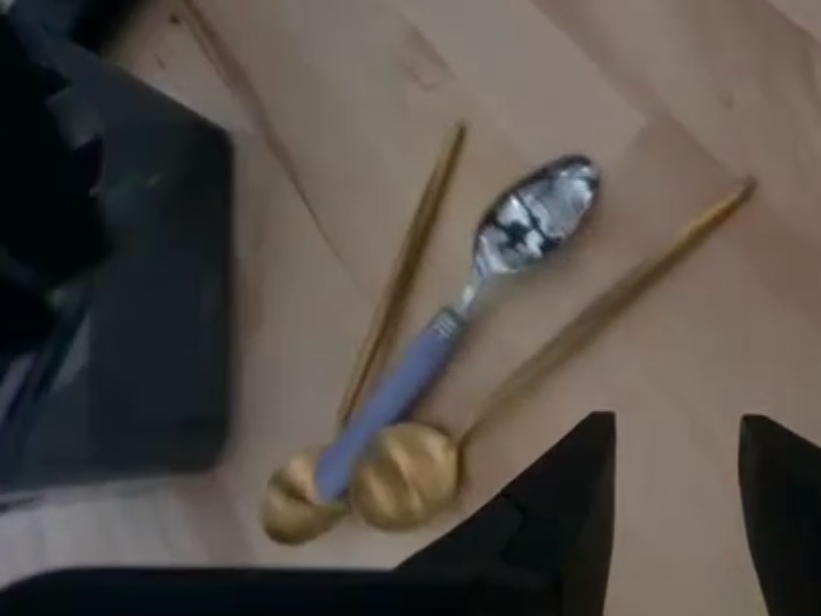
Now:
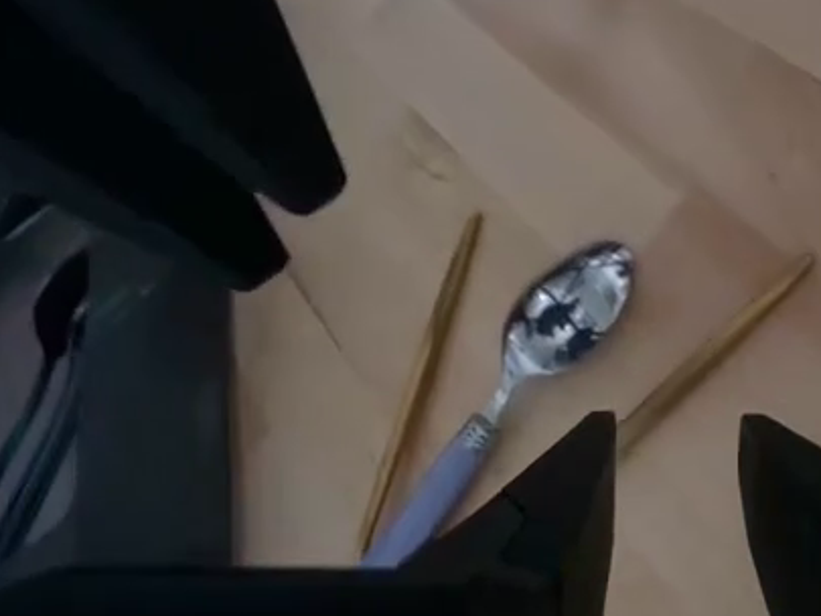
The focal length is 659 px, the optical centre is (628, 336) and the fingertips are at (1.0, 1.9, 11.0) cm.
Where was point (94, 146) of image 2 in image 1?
[117, 30]
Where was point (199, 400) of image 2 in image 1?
[201, 289]
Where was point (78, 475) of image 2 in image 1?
[91, 344]
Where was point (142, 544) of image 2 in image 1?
[148, 411]
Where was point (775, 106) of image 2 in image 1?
[738, 37]
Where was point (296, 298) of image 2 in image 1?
[295, 199]
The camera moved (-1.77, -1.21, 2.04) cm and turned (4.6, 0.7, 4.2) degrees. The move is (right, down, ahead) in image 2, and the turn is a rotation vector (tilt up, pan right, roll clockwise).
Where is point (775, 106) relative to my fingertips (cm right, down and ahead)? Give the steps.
In image 1: (738, 37)
Lens distortion: small
With the camera's turn undone = (738, 37) rotated by (-4.6, -0.7, -4.2) degrees = (707, 92)
Shift in x = 707 - 775 = -68 px
Pixels from centre = 707 - 628 = 79 px
Depth = (focal length × move right - pixels from centre × move ahead) / shift = (659 × (-1.77) - 79 × 2.04) / (-68) = (-1166.43 - 161.16) / (-68) = -1327.59 / (-68) = 19.5 cm
Right of the camera = (x - centre x) × depth / focal length = (775 - 628) × 19.5 / 659 = 4.3 cm
Down from the camera = (y - centre y) × depth / focal length = (106 - 336) × 19.5 / 659 = -6.8 cm
From the fingertips = (right, down, depth) - fingertips = (4.3, -6.8, 19.5) - (1.0, 1.9, 11.0) = (3.3, -8.7, 8.5) cm
Between the fingers? no
